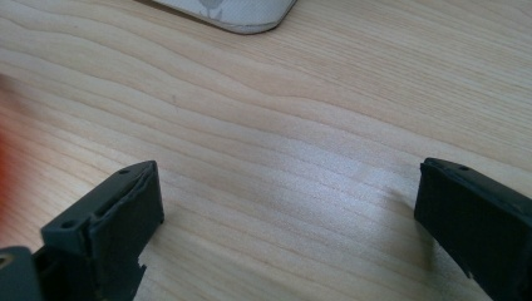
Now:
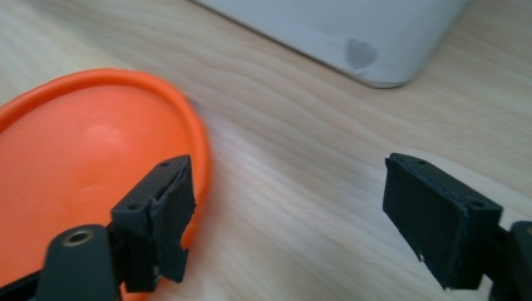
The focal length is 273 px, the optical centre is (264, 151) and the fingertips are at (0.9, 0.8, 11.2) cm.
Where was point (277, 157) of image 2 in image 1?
[115, 130]
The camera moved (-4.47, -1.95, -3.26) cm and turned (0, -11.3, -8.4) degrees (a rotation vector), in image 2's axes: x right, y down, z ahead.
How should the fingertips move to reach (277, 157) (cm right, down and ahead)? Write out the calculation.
In image 1: (115, 130)
Lens distortion: small
Without the rotation = (115, 130) rotated by (0, 11.3, 8.4) degrees = (183, 116)
Parallax in x = 183 − 277 = -94 px
Pixels from centre = 183 − 264 = -81 px
Depth = (focal length × move right − pixels from centre × move ahead) / parallax = (273 × (-4.47) − (-81) × (-3.26)) / (-94) = (-1220.31 − 264.06) / (-94) = -1484.37 / (-94) = 15.8 cm
Right of the camera = (x − centre x) × depth / focal length = (277 − 264) × 15.8 / 273 = 0.8 cm
Down from the camera = (y − centre y) × depth / focal length = (157 − 151) × 15.8 / 273 = 0.3 cm
From the fingertips = (right, down, depth) − fingertips = (0.8, 0.3, 15.8) − (0.9, 0.8, 11.2) = (-0.1, -0.5, 4.6) cm
Is that point where the fingertips would close? no
